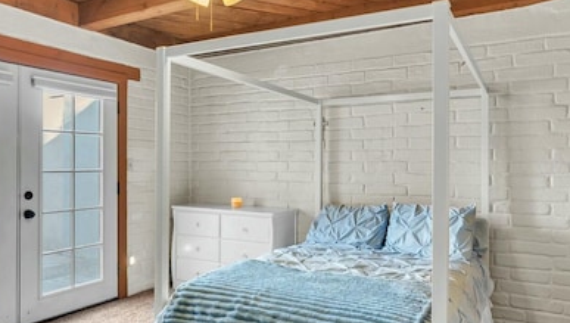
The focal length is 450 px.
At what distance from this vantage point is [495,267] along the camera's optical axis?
123 inches

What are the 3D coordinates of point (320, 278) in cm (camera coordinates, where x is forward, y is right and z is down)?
(220, 18, 58)

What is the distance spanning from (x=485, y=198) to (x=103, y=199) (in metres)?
3.05

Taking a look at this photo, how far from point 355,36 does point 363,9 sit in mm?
216

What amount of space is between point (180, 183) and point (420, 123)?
2435 mm

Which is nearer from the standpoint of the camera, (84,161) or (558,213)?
(558,213)

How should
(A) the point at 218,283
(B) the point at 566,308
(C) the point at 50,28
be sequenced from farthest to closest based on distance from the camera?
1. (C) the point at 50,28
2. (B) the point at 566,308
3. (A) the point at 218,283

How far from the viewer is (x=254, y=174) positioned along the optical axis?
424 centimetres

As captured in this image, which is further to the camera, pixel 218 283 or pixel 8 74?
pixel 8 74

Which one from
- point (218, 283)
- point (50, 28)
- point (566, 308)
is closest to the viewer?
point (218, 283)

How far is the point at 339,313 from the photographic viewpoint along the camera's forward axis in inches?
68.3

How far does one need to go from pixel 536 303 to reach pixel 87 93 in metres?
3.74

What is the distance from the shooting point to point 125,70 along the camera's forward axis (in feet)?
13.2

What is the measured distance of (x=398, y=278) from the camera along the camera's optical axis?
7.30 feet

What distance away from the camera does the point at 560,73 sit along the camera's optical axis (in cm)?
295

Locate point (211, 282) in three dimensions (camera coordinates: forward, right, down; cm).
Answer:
(212, -35, 58)

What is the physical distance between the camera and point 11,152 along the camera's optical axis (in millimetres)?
3183

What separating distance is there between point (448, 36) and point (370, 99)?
195 cm

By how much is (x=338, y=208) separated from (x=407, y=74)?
118cm

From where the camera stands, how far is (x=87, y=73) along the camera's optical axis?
12.1 feet

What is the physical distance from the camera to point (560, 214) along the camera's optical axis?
294 cm

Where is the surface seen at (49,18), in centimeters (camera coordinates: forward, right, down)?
(343, -177, -107)

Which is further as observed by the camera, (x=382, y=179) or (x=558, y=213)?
(x=382, y=179)
